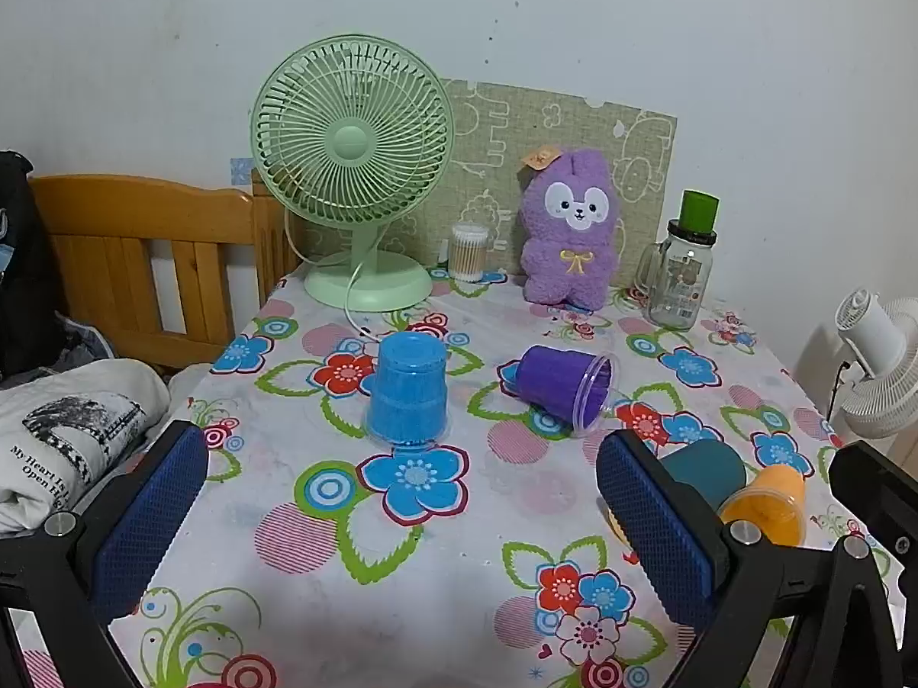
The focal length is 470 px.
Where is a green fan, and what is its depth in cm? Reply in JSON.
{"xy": [353, 171], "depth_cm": 47.3}
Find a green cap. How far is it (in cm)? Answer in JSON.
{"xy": [697, 212], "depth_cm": 51.6}
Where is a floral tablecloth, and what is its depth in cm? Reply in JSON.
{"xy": [395, 560], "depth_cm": 27.0}
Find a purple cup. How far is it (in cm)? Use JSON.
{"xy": [563, 386], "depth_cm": 37.2}
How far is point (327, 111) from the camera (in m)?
0.45
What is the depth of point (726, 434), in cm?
37.2
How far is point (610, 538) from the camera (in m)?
0.28
